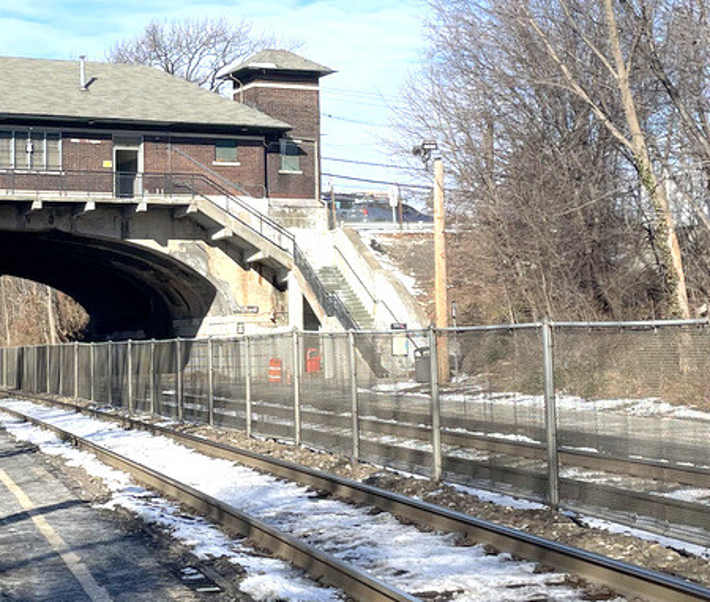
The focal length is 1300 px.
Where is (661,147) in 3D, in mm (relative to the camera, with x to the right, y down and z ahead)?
(7753, -3902, 32915)

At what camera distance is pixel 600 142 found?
37.4 metres

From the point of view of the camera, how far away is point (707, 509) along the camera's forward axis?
11.0 metres

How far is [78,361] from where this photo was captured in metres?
41.4

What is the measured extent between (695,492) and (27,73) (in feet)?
156

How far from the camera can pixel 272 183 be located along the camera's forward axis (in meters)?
53.8

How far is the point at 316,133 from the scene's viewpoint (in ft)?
186

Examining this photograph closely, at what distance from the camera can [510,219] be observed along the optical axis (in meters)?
37.7

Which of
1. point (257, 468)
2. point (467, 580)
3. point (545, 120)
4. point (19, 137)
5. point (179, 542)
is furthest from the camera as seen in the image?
point (19, 137)

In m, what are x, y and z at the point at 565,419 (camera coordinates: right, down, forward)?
(2.10, 1.18, 13.22)

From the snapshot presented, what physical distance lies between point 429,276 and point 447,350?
31.5 metres

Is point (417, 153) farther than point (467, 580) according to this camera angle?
Yes

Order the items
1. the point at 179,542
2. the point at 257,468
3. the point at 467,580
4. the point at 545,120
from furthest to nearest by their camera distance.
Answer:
the point at 545,120 → the point at 257,468 → the point at 179,542 → the point at 467,580

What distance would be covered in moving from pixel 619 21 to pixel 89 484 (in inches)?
799

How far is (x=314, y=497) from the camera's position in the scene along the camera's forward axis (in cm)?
1581

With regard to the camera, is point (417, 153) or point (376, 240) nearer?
point (417, 153)

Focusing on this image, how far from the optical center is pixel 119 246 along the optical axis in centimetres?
4918

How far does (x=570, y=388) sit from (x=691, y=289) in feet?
67.9

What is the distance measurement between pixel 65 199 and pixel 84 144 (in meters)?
6.02

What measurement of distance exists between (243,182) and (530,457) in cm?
3972

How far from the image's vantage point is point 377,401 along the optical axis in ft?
60.0

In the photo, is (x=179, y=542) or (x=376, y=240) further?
(x=376, y=240)

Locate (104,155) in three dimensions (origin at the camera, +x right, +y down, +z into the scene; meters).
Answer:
(-9.89, -5.77, 50.94)
